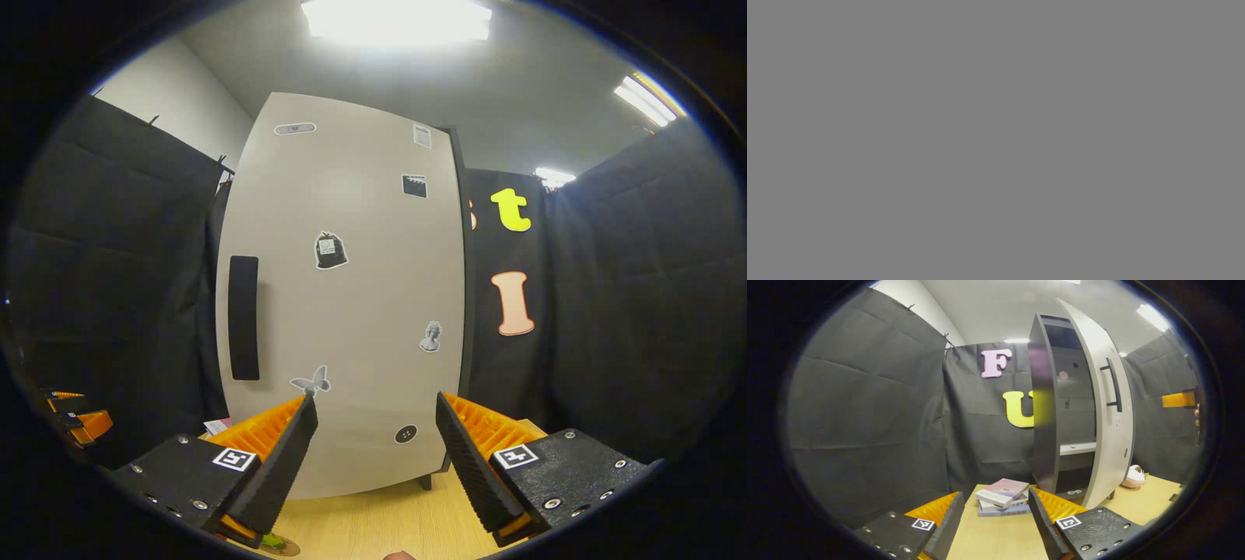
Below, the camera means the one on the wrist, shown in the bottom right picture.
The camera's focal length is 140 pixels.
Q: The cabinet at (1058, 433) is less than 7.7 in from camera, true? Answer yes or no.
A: no
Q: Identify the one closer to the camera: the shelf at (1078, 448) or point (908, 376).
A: I'd say the shelf at (1078, 448).
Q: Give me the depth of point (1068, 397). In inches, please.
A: 27.6 in from the camera.
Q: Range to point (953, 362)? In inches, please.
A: About 45.7 in from the camera.
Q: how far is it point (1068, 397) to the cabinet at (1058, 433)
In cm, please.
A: About 39.5 cm apart.
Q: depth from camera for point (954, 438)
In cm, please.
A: It's roughly 101.0 cm from the lens.
